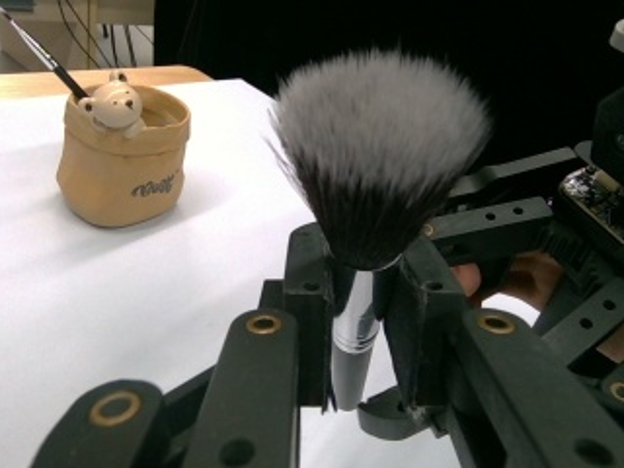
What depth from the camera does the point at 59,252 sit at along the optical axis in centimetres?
26.6

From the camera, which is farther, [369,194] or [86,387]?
[86,387]

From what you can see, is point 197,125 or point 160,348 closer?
point 160,348

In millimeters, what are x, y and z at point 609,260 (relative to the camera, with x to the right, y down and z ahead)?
(98, 9, 139)

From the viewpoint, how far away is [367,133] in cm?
6.9

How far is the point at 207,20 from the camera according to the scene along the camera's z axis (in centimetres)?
122.8

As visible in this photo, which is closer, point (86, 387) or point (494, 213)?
point (494, 213)

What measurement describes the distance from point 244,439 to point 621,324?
12.5 cm

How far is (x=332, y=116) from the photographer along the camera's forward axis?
71mm

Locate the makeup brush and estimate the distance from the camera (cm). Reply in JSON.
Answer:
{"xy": [377, 155], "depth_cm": 6.9}

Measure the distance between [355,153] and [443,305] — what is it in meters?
0.032

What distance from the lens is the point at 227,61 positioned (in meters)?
1.236

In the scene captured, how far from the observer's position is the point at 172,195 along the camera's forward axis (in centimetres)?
31.6

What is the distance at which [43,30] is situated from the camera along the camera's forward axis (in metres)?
1.454

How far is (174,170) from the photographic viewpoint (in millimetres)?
303

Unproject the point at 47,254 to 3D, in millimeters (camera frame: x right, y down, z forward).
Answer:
(-164, 13, 262)

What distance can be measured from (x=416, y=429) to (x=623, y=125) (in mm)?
114
